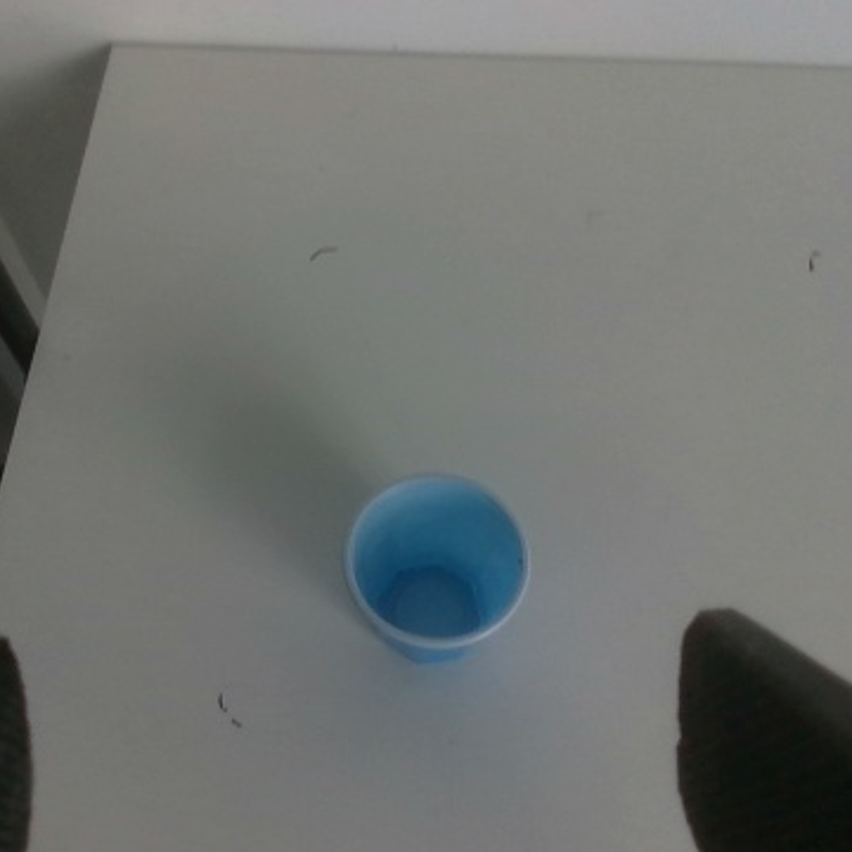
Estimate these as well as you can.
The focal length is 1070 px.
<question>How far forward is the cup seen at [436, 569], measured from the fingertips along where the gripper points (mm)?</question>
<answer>325 millimeters</answer>
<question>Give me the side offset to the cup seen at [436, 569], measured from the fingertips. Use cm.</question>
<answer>4.5 centimeters to the right</answer>
